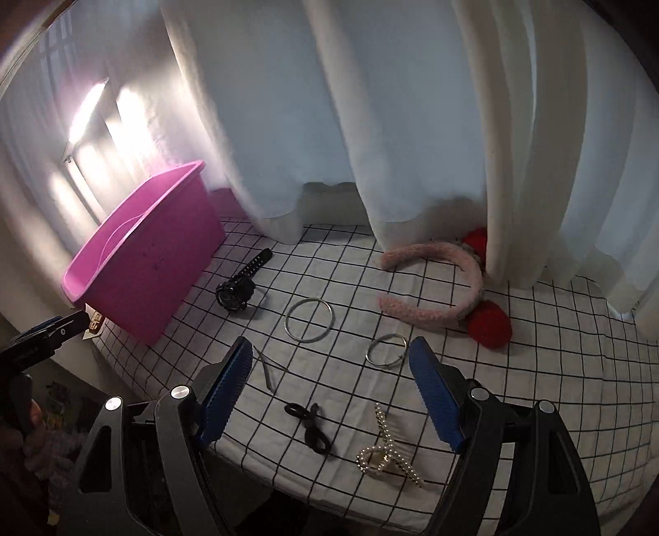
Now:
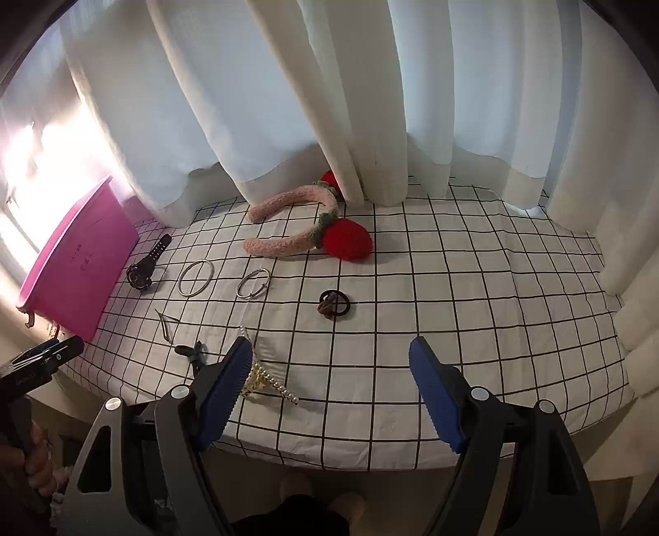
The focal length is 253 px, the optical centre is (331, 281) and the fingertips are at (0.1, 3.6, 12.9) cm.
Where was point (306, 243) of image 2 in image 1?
[452, 321]
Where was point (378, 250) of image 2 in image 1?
[511, 339]
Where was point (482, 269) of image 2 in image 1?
[584, 374]
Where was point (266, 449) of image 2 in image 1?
[373, 518]
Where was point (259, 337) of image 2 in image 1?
[390, 413]
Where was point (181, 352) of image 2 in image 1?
[294, 413]
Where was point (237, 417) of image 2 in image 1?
[353, 490]
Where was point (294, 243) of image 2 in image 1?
[442, 319]
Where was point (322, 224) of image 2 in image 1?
[474, 304]
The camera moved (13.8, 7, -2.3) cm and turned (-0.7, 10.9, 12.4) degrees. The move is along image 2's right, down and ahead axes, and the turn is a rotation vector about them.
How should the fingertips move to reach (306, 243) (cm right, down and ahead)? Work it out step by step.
Same point in image 1: (452, 321)
Lens distortion: too large to triangulate
Estimated depth ≈ 34.1 cm
Right of the camera = (x - centre x) · depth / focal length = (306 - 331) · 34.1 / 253 = -3.4 cm
Down from the camera = (y - centre y) · depth / focal length = (243 - 281) · 34.1 / 253 = -5.1 cm
Offset = (right, down, depth) - fingertips = (-3.4, -5.1, 34.1) - (0.1, 3.6, 12.9) = (-3.5, -8.7, 21.2) cm
Between the fingers? no
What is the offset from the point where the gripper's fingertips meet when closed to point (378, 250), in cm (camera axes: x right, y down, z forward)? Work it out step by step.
Same point in image 1: (511, 339)
Lens distortion: too large to triangulate
Estimated depth ≈ 34.4 cm
Right of the camera = (x - centre x) · depth / focal length = (378 - 331) · 34.4 / 253 = 6.4 cm
Down from the camera = (y - centre y) · depth / focal length = (250 - 281) · 34.4 / 253 = -4.2 cm
Offset = (right, down, depth) - fingertips = (6.4, -4.2, 34.4) - (0.1, 3.6, 12.9) = (6.3, -7.8, 21.5) cm
Between the fingers? no
